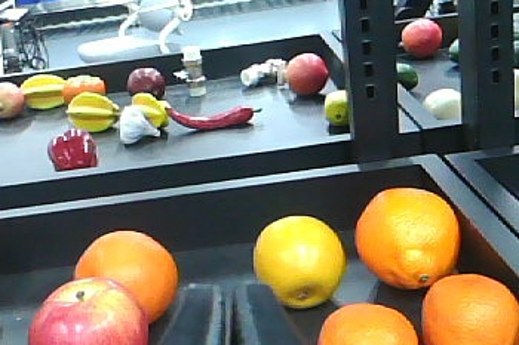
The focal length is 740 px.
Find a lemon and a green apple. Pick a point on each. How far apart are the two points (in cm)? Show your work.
Lemon: pixel (300, 256), depth ≈ 65.4 cm
Green apple: pixel (332, 105), depth ≈ 116.0 cm
Difference across the image ≈ 19.8 cm
Depth difference = 116.0 − 65.4 = 50.6 cm
Straight-line distance = √(difference across the image² + depth difference²) = √(19.8² + 50.6²) = 54.3 cm
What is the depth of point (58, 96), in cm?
151.8
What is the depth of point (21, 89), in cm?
150.4
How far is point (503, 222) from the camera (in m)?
0.666
